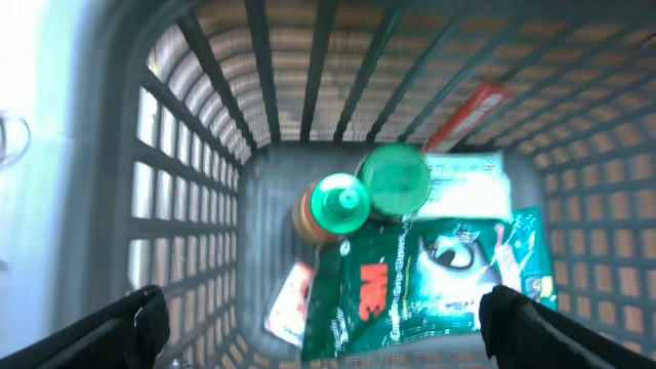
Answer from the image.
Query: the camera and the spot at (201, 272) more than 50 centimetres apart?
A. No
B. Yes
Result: A
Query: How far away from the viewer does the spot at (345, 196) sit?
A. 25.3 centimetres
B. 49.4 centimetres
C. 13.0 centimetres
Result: A
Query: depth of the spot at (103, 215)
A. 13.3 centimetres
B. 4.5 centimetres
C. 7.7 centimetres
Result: A
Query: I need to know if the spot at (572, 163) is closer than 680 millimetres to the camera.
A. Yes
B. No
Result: A
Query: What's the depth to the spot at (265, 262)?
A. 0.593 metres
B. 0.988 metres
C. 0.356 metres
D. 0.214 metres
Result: C
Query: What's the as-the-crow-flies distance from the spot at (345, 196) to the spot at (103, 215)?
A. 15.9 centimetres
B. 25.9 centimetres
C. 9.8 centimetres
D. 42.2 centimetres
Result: A
